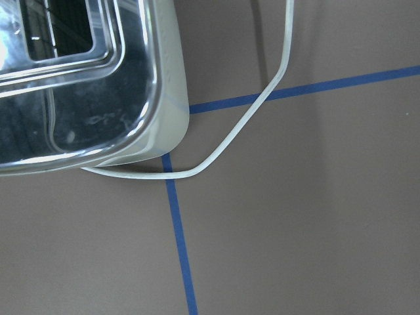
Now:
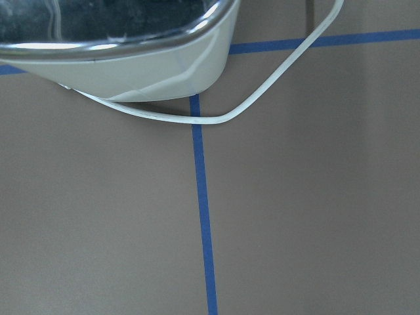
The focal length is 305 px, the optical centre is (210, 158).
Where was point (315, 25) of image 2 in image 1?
[268, 82]
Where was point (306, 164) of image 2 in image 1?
[273, 207]
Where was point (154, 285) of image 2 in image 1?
out of view
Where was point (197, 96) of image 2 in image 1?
[168, 154]
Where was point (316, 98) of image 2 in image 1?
[276, 145]
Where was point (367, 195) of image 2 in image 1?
[334, 232]
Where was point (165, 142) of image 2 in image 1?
[143, 197]
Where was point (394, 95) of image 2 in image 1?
[349, 137]
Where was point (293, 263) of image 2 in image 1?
[271, 301]
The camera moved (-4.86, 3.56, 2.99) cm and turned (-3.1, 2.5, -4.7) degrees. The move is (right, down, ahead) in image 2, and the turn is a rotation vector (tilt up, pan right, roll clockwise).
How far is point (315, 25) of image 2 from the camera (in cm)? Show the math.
Same point in image 1: (268, 82)
Lens distortion: small
With the camera's turn undone = (268, 82) rotated by (3.1, -2.5, 4.7) degrees = (262, 69)
Parallax in x = 262 − 315 = -53 px
Pixels from centre = 262 − 210 = 52 px
Depth = (focal length × move right − pixels from centre × move ahead) / parallax = (305 × (-4.86) − 52 × 2.99) / (-53) = (-1482.3 − 155.48) / (-53) = -1637.78 / (-53) = 30.9 cm
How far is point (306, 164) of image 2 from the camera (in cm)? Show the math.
Same point in image 1: (273, 207)
Lens distortion: small
With the camera's turn undone = (273, 207) rotated by (3.1, -2.5, 4.7) degrees = (255, 194)
Parallax in x = 255 − 306 = -51 px
Pixels from centre = 255 − 210 = 45 px
Depth = (focal length × move right − pixels from centre × move ahead) / parallax = (305 × (-4.86) − 45 × 2.99) / (-51) = (-1482.3 − 134.55) / (-51) = -1616.85 / (-51) = 31.7 cm
